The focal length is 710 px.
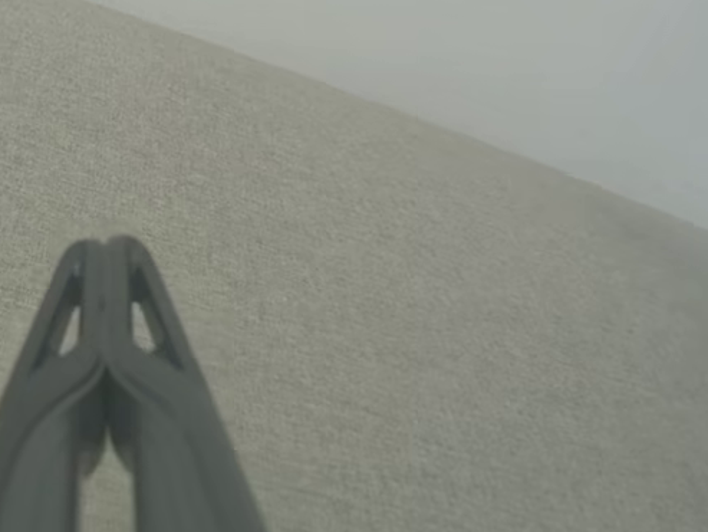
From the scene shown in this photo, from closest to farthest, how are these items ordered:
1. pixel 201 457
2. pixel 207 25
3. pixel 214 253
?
pixel 201 457 → pixel 214 253 → pixel 207 25

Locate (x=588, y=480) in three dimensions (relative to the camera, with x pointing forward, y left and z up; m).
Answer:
(0.305, -0.084, -0.079)

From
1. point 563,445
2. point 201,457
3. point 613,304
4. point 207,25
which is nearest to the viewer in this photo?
point 201,457

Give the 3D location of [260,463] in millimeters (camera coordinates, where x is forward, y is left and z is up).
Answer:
(226, 29, -61)

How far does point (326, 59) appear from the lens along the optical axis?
66.2 cm

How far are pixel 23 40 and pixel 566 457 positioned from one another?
30.9 centimetres

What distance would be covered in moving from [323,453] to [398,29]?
500mm

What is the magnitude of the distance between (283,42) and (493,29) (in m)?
0.186

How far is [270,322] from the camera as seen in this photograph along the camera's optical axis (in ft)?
0.880

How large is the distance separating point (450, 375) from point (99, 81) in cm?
21.2

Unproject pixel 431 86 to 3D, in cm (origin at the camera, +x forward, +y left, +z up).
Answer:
(70.5, -7.1, 17.0)

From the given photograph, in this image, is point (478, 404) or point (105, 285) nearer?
point (105, 285)

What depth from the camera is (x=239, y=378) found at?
24.3 centimetres

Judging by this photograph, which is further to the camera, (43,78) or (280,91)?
(280,91)

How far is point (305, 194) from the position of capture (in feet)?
1.136

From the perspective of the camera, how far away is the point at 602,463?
0.317 metres

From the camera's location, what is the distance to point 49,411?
2.70 inches

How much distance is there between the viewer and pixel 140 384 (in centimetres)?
7.6

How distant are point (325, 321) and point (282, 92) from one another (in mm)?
204

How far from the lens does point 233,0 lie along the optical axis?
1.984 ft

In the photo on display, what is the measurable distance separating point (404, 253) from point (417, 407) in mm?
91

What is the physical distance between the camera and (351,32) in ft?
2.129

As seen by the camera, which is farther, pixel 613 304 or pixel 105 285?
pixel 613 304
